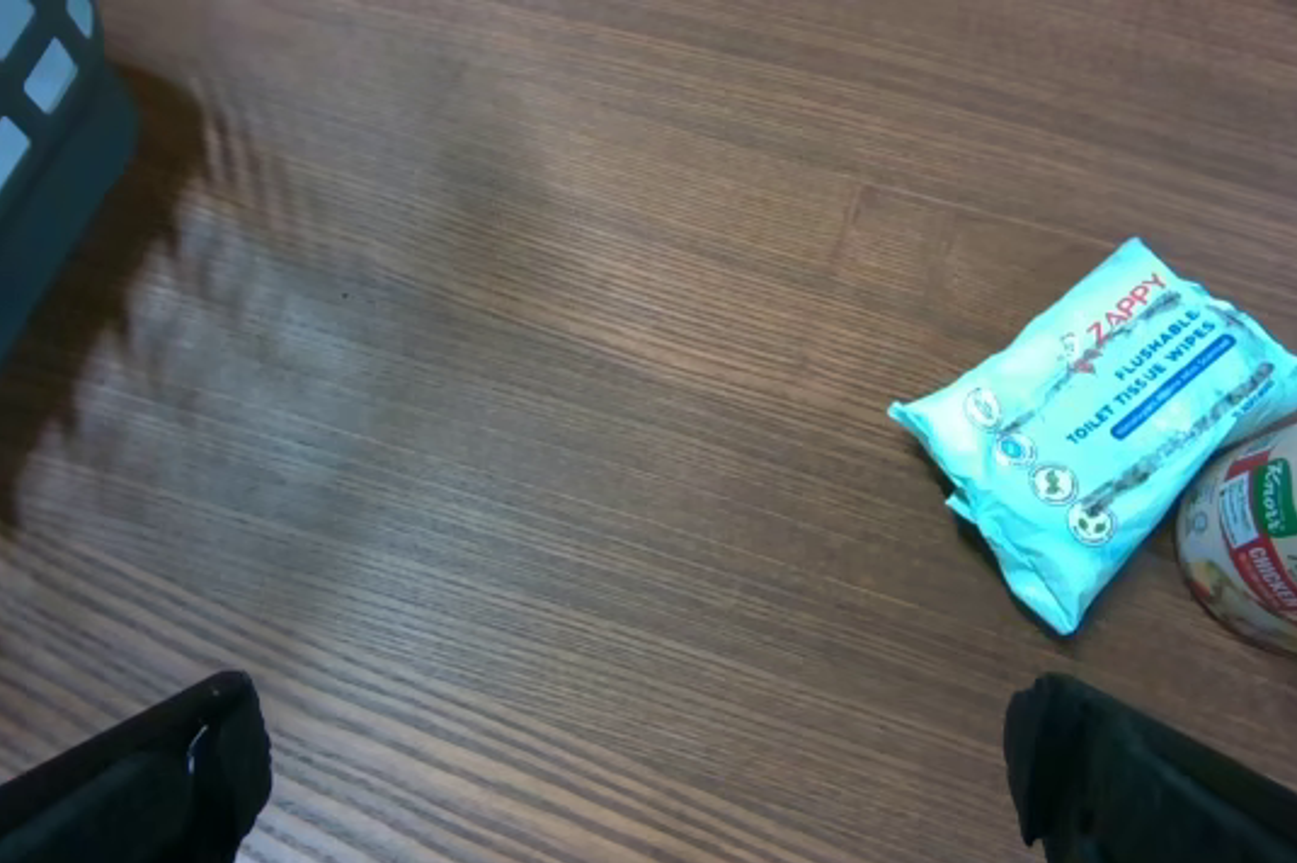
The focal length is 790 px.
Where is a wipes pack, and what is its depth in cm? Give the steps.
Pixel: (1070, 435)
Endpoints: (976, 524), (1213, 299)
Span in the image = sqrt((1213 - 976)^2 + (524 - 299)^2) = 327 px
True span: about 10.6 cm
Depth = focal length * true span / span in the image = 790 * 10.6 / 327 = 25.6 cm
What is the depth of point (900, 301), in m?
0.288
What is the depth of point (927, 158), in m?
0.308
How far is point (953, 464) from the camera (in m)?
0.243
